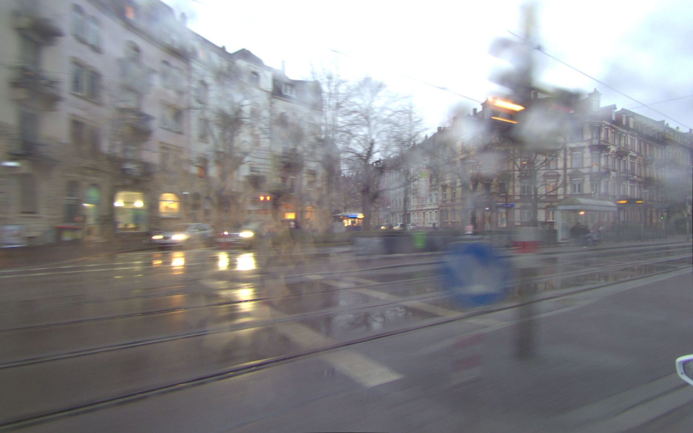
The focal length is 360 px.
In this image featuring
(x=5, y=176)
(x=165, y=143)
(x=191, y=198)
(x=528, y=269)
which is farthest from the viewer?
(x=191, y=198)

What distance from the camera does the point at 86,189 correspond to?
22.6 m

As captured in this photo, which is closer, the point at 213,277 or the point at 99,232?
the point at 213,277

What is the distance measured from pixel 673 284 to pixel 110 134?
81.2ft

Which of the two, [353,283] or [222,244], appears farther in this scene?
[353,283]

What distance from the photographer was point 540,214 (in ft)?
12.0

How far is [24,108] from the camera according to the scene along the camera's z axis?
18.9 meters

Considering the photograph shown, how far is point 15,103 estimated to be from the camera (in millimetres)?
17912

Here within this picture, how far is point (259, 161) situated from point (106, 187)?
20037 millimetres

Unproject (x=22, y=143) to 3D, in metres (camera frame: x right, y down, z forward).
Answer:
(-16.41, -3.66, 17.88)

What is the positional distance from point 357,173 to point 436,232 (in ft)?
74.2

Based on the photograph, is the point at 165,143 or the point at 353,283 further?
the point at 165,143

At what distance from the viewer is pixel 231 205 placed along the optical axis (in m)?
36.8

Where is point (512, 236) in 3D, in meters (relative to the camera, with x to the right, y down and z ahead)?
(1.46, 0.15, 3.18)

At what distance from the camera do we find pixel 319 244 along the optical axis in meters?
21.4

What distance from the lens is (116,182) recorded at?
25.0 metres

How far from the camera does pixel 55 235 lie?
19.5 metres

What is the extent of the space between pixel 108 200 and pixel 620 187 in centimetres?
6623

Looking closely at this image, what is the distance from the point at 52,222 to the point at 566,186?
57.1m

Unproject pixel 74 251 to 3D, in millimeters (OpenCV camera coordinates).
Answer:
(-11803, 1340, 15296)

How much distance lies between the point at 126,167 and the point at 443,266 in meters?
28.6

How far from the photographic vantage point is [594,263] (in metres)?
3.15

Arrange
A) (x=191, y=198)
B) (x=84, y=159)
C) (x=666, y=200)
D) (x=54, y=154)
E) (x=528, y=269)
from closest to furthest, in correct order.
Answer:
1. (x=528, y=269)
2. (x=54, y=154)
3. (x=84, y=159)
4. (x=191, y=198)
5. (x=666, y=200)
